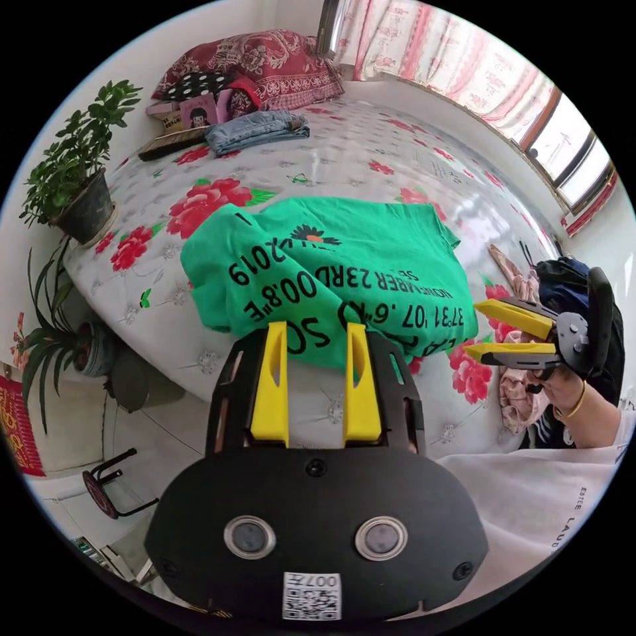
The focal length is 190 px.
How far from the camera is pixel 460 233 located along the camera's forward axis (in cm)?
44.0

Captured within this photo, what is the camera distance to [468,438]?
0.26 metres

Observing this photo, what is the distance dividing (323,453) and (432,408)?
1.045 feet

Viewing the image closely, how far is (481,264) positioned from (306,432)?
0.63m

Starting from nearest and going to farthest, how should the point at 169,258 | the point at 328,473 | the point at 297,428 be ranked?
the point at 328,473
the point at 297,428
the point at 169,258

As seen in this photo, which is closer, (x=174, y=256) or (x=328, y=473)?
(x=328, y=473)

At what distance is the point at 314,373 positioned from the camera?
270mm

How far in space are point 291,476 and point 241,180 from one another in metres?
0.58

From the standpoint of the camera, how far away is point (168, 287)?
278 millimetres

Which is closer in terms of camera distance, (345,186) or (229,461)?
(229,461)

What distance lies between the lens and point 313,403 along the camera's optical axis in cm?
25.6

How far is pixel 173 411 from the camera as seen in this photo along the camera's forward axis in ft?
3.16

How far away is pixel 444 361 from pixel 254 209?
50.9 centimetres

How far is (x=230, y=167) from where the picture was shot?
1.338ft

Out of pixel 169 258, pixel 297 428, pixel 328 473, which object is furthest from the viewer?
pixel 169 258

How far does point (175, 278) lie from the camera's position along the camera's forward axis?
286 millimetres

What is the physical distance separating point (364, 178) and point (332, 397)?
1.918 feet

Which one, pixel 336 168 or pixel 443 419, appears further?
pixel 336 168

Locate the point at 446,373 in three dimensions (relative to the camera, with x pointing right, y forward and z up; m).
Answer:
(0.242, 0.299, -0.098)

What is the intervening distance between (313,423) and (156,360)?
0.29 metres

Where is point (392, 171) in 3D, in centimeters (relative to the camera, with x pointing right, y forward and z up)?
(25.2, 49.4, 52.4)

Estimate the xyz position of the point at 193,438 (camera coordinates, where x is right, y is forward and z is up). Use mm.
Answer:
(-859, 931, -786)

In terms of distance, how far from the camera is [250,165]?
41.5 cm
